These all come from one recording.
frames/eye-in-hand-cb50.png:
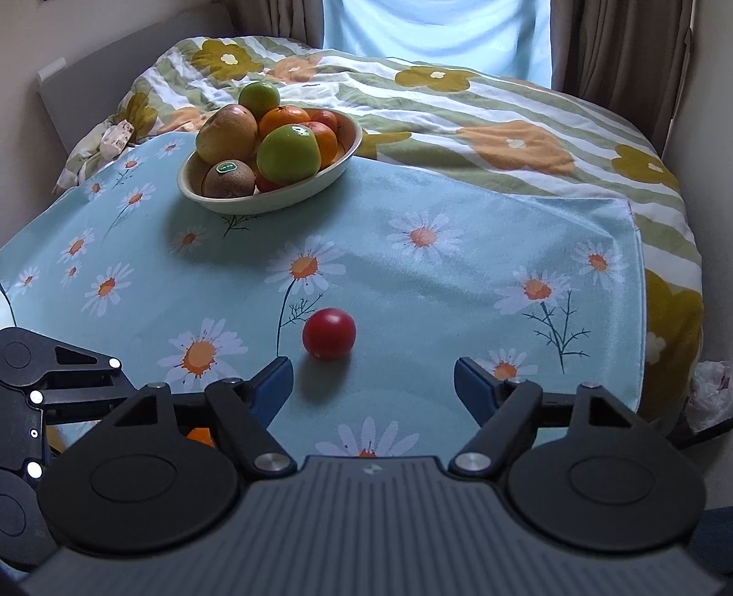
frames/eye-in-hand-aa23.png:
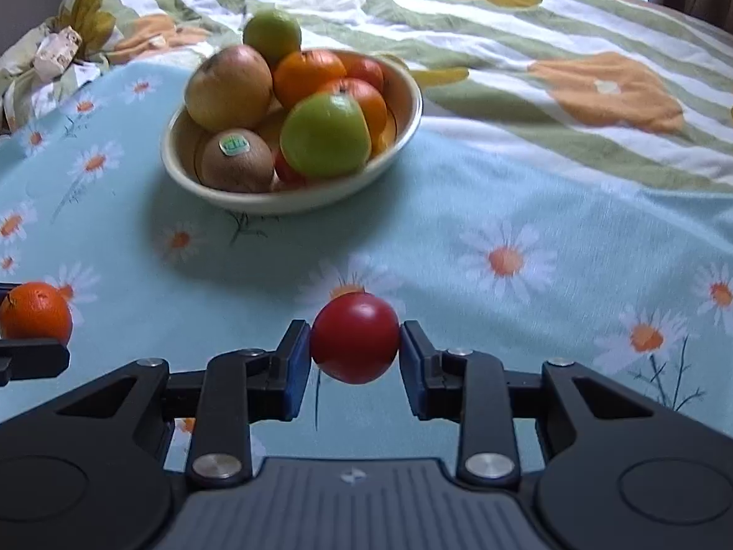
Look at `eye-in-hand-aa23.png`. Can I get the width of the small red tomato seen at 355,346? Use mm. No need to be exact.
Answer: 27mm.
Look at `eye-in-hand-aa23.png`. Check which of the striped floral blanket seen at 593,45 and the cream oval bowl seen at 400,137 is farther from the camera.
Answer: The striped floral blanket.
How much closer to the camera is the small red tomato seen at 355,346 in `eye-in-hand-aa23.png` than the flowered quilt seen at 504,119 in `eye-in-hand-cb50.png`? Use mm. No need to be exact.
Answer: 660mm.
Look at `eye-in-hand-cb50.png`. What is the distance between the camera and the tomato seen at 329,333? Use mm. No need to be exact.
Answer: 194mm.
